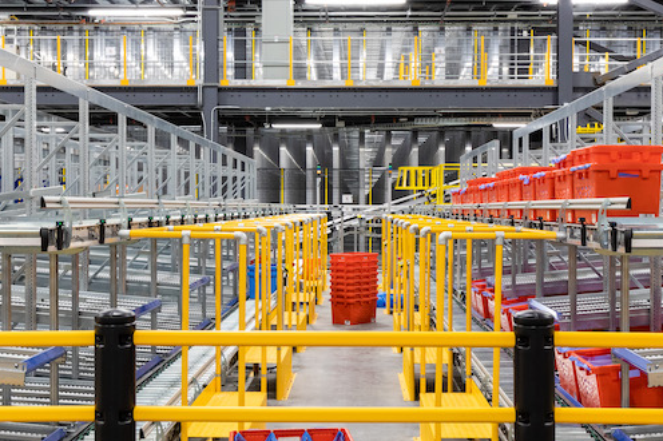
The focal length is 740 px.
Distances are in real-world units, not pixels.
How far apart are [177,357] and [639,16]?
835 inches

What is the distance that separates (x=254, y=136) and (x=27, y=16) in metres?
8.11

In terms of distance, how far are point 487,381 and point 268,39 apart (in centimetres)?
1458

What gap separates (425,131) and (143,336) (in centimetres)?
2372

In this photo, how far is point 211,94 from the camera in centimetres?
1788

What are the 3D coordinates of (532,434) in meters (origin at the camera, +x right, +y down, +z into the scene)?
(0.61, 0.65, 2.23)

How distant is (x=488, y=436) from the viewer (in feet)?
16.6

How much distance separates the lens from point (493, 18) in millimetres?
23469

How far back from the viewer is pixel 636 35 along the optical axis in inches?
964

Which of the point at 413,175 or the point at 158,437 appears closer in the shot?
the point at 158,437

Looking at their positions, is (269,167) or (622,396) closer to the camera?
(622,396)

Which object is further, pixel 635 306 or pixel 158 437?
pixel 635 306

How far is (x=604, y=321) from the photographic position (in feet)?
23.3

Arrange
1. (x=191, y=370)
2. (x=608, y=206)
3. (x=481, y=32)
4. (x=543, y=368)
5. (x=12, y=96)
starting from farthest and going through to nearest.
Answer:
1. (x=481, y=32)
2. (x=12, y=96)
3. (x=191, y=370)
4. (x=608, y=206)
5. (x=543, y=368)

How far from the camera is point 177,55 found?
2324cm

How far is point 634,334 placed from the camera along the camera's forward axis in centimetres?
239

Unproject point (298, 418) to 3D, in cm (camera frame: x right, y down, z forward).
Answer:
(-11, 64, 237)

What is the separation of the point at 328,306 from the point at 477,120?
999 cm

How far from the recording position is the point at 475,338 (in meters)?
2.45

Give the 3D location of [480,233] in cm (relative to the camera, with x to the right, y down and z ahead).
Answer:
(114, 10, 567)

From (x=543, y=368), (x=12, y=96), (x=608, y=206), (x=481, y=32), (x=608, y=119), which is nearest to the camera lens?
(x=543, y=368)

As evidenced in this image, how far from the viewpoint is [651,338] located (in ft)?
7.92

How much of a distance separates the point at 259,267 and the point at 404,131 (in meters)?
18.2
